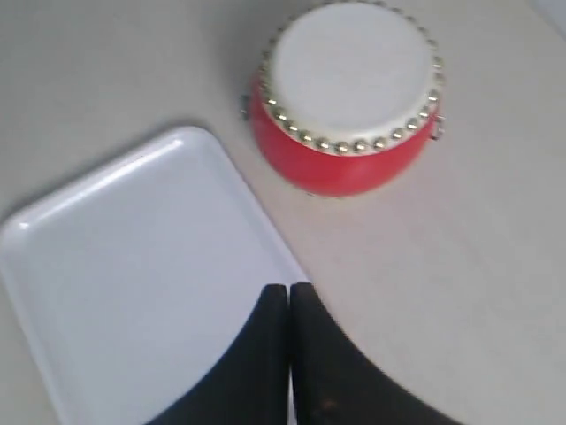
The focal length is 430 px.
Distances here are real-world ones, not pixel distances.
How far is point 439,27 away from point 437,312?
264 mm

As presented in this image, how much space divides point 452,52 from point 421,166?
12.1cm

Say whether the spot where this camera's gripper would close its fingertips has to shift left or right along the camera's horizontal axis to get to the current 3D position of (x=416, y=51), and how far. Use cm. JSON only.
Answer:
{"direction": "right", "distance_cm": 8.4}

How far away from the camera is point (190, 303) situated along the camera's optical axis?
0.34 m

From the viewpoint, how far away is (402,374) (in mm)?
320

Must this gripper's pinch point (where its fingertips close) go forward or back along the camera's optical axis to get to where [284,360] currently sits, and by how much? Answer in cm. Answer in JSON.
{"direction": "back", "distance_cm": 3.0}

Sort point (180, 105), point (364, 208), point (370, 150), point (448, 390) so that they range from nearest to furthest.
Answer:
point (370, 150) → point (448, 390) → point (364, 208) → point (180, 105)

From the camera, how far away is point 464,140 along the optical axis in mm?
379

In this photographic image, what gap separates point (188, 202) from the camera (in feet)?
1.20

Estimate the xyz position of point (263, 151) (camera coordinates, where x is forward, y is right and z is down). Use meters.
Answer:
(0.333, -0.014, -0.033)

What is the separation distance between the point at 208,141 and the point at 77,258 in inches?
5.63

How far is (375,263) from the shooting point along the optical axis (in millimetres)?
345

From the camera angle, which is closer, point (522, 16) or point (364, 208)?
point (364, 208)

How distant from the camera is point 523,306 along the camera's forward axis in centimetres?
33.4

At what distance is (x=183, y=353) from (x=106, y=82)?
253 millimetres

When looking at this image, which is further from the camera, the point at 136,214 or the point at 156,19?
the point at 156,19

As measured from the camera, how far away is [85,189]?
372 mm

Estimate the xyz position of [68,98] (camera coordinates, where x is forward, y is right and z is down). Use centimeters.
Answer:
(40.4, -19.6, -8.8)

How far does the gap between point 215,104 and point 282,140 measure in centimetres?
12.3

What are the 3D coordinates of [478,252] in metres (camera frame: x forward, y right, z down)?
(0.347, 0.156, 0.046)

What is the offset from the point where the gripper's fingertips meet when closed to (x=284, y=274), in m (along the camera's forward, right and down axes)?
(0.223, 0.000, 0.028)

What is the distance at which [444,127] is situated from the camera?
0.38 metres

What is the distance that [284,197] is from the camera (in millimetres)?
364

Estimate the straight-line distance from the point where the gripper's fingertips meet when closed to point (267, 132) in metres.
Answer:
0.20

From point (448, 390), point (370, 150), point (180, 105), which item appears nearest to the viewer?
point (370, 150)

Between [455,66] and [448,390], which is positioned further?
[455,66]

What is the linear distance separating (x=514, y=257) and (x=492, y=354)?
0.08 metres
